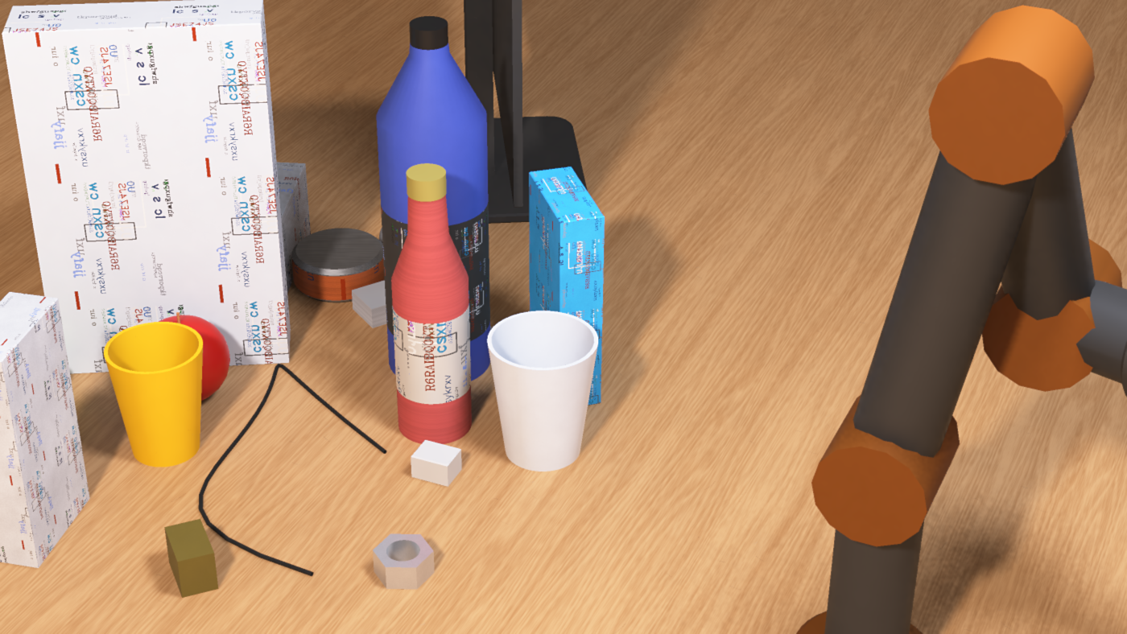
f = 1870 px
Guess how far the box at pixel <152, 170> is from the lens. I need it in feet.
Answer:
4.9 ft
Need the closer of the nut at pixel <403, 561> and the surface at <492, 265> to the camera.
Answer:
The nut at pixel <403, 561>
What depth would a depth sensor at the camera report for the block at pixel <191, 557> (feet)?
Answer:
4.4 ft
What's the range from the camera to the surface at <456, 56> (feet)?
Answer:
7.1 ft
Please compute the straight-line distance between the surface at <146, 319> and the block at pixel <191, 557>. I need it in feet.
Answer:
1.0 ft
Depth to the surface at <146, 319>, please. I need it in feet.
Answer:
5.2 ft
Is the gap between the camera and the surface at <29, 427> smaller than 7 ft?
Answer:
Yes
